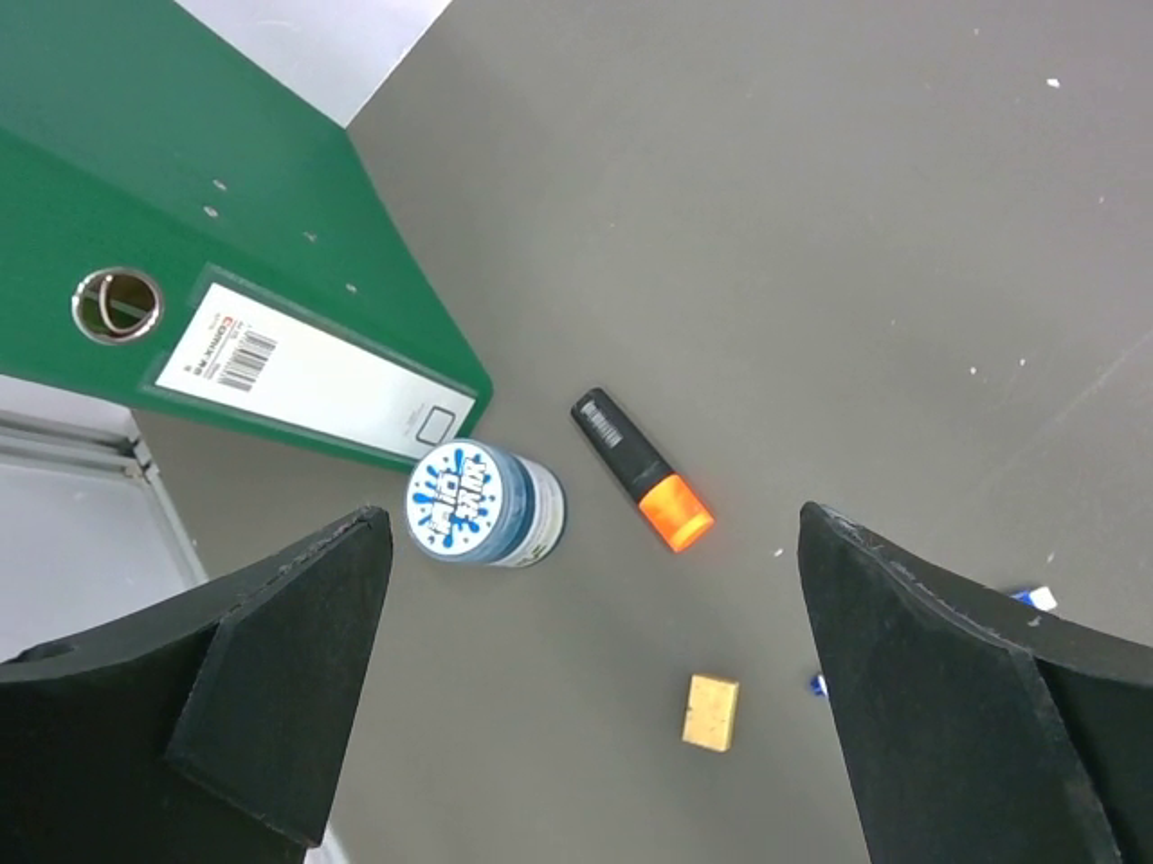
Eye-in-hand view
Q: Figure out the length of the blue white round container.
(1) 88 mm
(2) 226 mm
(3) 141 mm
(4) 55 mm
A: 1
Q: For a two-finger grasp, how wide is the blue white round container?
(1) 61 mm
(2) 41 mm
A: 1
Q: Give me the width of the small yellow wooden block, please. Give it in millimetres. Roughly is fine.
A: 24 mm
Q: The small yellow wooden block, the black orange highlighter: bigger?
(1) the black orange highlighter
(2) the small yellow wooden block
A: 1
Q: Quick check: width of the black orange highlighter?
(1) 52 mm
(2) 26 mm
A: 2
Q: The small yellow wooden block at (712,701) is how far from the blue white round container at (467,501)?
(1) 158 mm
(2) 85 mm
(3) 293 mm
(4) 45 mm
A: 1
